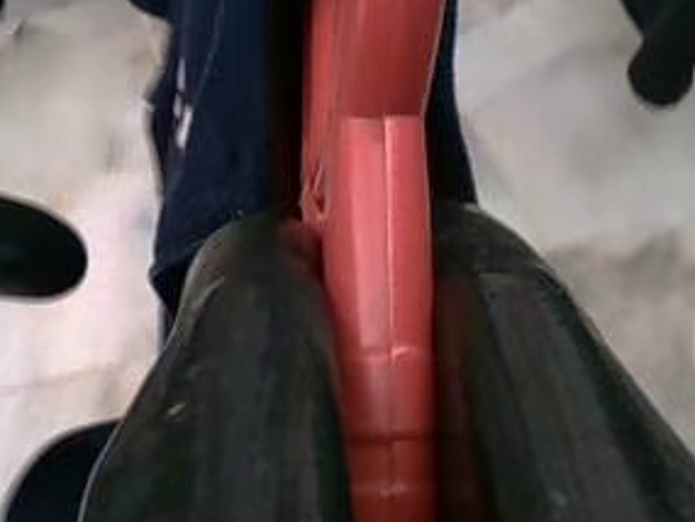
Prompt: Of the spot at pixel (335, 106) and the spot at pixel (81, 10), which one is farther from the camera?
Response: The spot at pixel (81, 10).

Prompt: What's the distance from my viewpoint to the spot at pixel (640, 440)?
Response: Approximately 2.5 inches.

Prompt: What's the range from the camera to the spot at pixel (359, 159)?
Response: Approximately 2.9 inches.

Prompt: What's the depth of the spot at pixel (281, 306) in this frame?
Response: Approximately 2.8 inches.

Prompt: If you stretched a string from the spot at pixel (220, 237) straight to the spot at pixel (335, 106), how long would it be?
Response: Approximately 0.6 inches.

